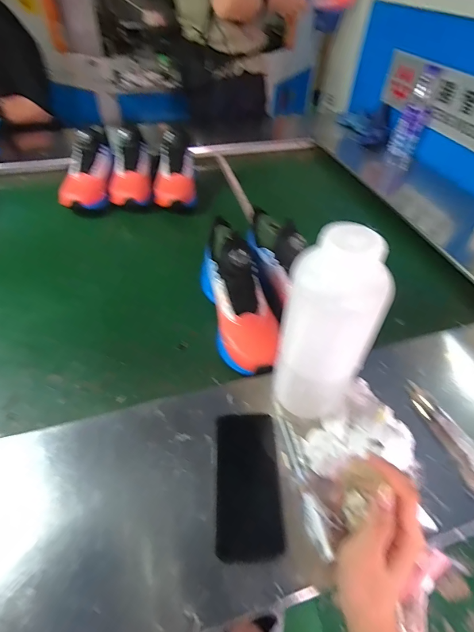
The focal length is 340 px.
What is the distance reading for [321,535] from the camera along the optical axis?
0.353 meters

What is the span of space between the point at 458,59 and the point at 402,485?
1.143 meters

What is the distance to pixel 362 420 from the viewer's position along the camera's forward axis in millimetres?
426

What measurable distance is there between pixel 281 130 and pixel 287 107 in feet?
0.908

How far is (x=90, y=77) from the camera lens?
4.709 ft

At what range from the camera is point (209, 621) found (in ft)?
1.055

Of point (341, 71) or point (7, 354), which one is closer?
point (7, 354)

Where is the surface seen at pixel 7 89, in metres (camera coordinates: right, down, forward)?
(-0.693, -0.687, 1.012)

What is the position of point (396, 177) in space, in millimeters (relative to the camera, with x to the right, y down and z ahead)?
(505, -438, 1066)

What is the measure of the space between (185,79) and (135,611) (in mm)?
1462

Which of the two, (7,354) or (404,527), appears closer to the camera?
(404,527)

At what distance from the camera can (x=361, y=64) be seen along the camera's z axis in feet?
3.765

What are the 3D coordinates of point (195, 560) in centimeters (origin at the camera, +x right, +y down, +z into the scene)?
(-4.0, 23.8, 34.7)

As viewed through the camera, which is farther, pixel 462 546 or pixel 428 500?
pixel 462 546

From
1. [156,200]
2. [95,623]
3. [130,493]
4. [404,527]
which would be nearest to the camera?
[404,527]

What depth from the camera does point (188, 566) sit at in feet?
1.129

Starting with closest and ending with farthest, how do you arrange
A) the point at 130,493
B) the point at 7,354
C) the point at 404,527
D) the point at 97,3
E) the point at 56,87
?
1. the point at 404,527
2. the point at 130,493
3. the point at 7,354
4. the point at 56,87
5. the point at 97,3

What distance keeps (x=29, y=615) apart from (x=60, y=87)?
149.0 centimetres

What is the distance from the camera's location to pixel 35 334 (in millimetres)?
587

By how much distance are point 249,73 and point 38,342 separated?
110.9cm

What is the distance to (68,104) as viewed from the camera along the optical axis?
128.5 centimetres

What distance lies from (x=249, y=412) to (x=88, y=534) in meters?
0.218

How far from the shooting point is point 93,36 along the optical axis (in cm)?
166.1
